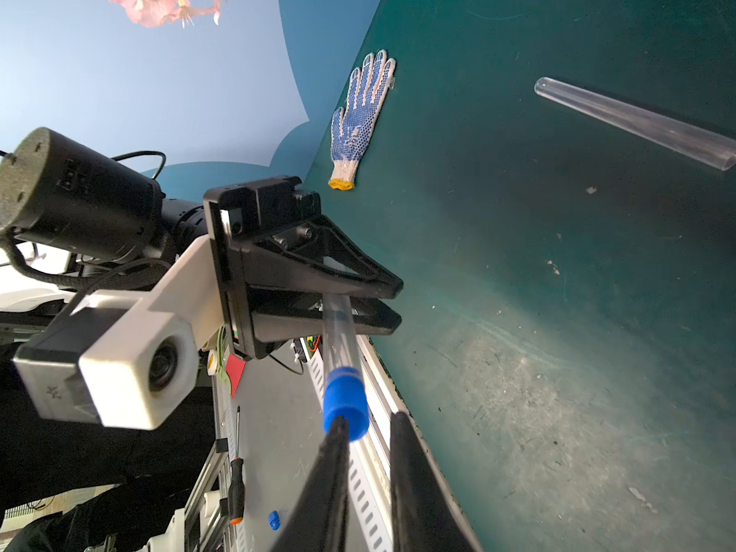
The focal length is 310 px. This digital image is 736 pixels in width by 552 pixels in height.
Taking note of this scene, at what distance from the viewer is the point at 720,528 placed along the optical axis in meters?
0.173

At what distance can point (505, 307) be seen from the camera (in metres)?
0.277

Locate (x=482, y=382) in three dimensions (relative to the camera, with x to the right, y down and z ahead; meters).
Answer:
(0.102, 0.087, 0.284)

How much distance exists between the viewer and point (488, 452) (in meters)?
0.271

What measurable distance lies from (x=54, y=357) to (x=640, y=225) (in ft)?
1.021

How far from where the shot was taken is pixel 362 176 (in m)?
0.482

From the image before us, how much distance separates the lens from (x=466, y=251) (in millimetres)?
316

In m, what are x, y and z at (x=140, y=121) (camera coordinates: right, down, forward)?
(-0.416, -0.264, 0.548)

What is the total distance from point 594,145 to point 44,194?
35.0 cm

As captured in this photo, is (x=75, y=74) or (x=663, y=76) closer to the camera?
(x=663, y=76)

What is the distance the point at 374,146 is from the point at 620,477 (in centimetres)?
43.0

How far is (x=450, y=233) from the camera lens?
0.335 meters

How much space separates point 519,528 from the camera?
0.246m

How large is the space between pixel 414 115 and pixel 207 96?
0.400m

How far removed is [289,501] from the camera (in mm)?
494

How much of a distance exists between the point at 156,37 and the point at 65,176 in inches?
19.43

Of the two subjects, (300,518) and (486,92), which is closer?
(300,518)

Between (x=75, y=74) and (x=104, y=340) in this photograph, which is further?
(x=75, y=74)

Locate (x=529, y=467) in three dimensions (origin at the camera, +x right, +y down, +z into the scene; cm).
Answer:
(12.2, 13.4, 24.5)

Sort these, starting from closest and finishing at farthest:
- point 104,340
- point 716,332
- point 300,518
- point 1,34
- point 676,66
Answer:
point 300,518 → point 104,340 → point 716,332 → point 676,66 → point 1,34

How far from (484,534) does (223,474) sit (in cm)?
67.8

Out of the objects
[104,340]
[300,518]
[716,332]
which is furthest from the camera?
[716,332]

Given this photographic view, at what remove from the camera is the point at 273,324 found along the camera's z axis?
6.73 inches
